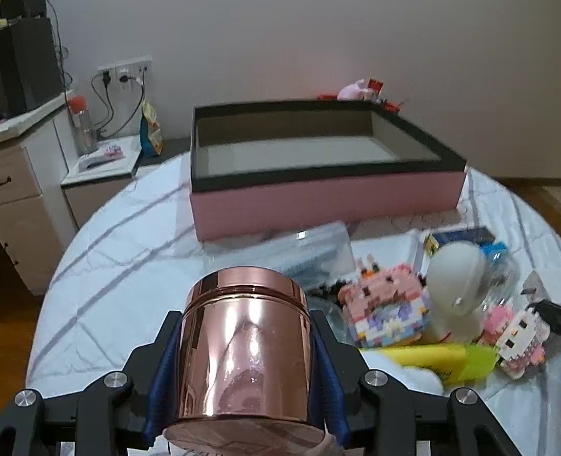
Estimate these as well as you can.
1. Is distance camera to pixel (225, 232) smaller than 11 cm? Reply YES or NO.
NO
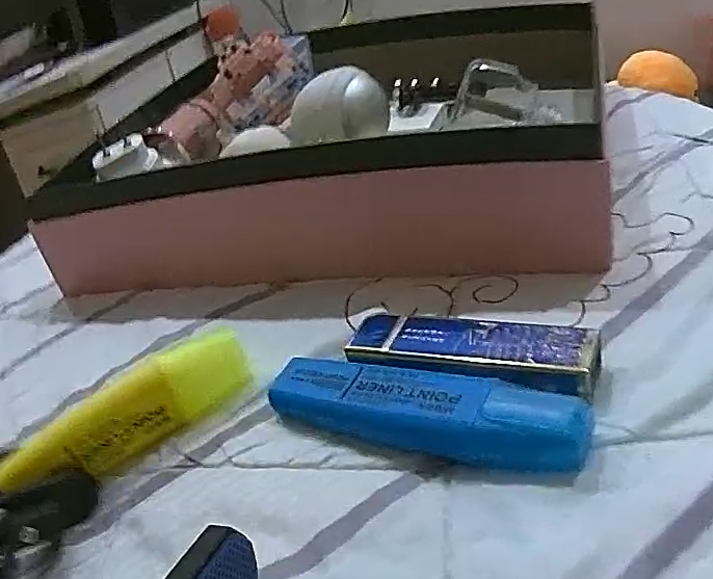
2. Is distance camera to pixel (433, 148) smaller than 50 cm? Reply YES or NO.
YES
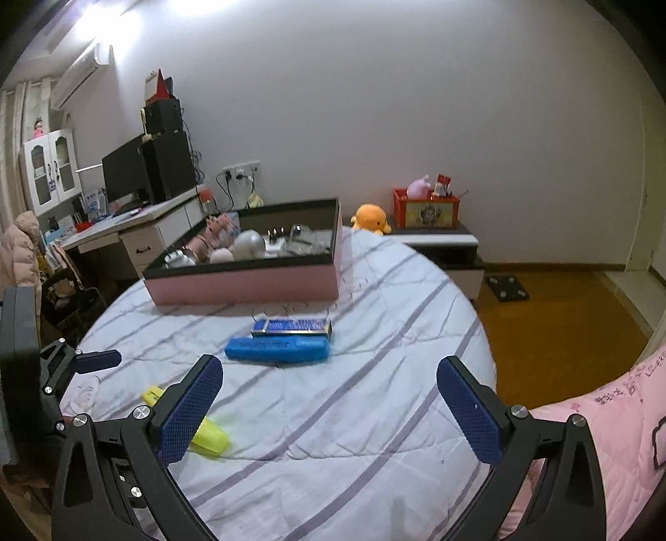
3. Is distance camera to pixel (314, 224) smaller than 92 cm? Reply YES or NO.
YES
